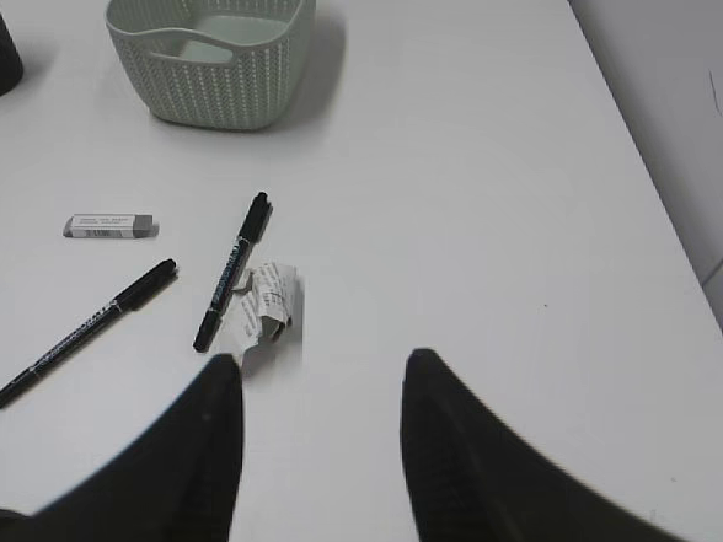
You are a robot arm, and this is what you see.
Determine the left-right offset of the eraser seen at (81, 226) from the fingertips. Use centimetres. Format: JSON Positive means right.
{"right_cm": -16.9}
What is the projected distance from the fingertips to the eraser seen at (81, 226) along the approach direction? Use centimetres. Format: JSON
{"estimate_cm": 31.5}
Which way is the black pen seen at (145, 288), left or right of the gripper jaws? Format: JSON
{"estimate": "left"}
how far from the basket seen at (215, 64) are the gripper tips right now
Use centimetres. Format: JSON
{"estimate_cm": 38.2}
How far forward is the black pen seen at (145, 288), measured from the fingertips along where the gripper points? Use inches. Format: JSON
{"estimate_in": 10.5}
